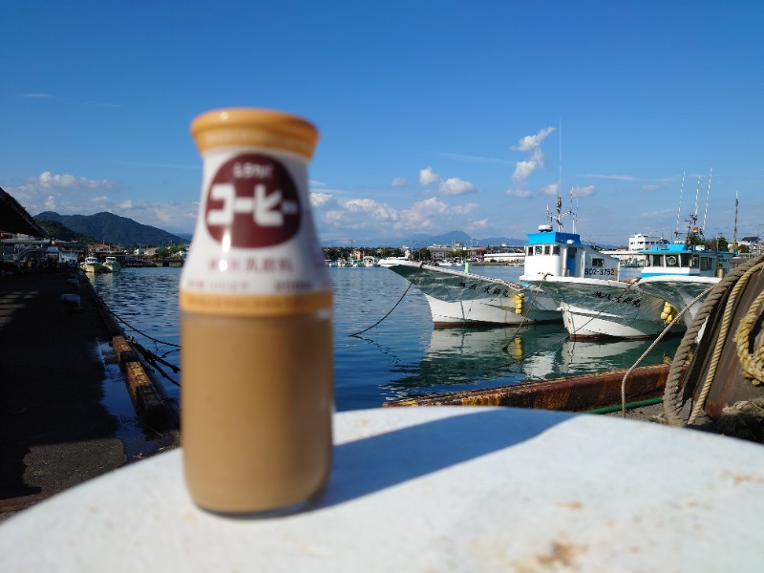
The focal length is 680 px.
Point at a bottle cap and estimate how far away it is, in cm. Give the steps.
Pixel: (254, 130)
Opposite edges: (191, 125), (317, 135)
Size in the image = sqrt((317 - 191)**2 + (135 - 125)**2) = 126 px
True size ~ 4.4 cm
Depth = focal length * true size / size in the image = 680 * 4.4 / 126 = 23.7 cm
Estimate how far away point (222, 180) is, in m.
0.236
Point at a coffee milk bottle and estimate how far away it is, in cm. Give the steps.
Pixel: (254, 320)
Opposite edges: (254, 111), (257, 512)
Size in the image = sqrt((257 - 254)**2 + (512 - 111)**2) = 401 px
True size ~ 13.9 cm
Depth = focal length * true size / size in the image = 680 * 13.9 / 401 = 23.6 cm
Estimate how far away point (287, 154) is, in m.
0.236
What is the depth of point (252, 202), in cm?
23.5
